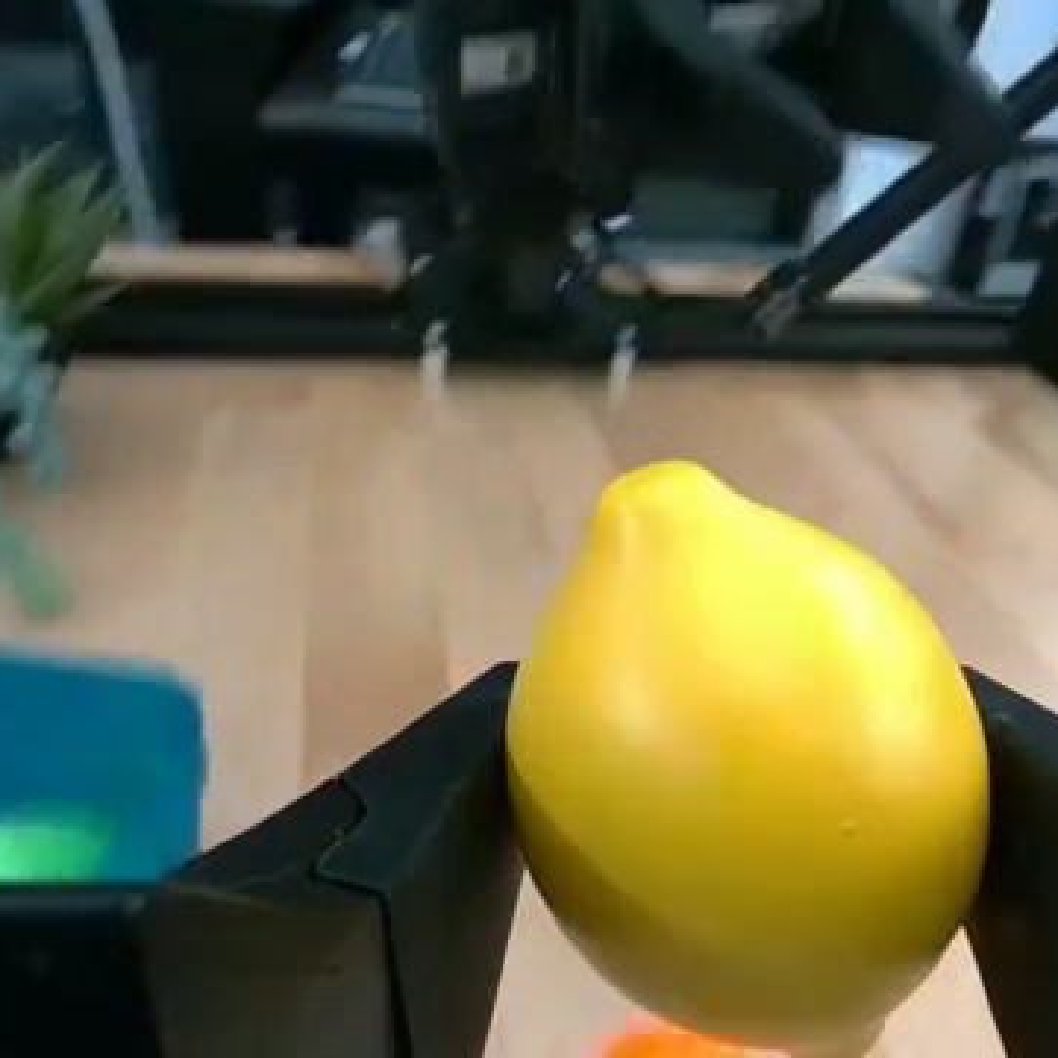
From the image, the width of the smooth yellow plastic lemon is estimated at 4.2 centimetres.
Between the smooth yellow plastic lemon and the green ball, the greater distance from the camera belongs to the green ball.
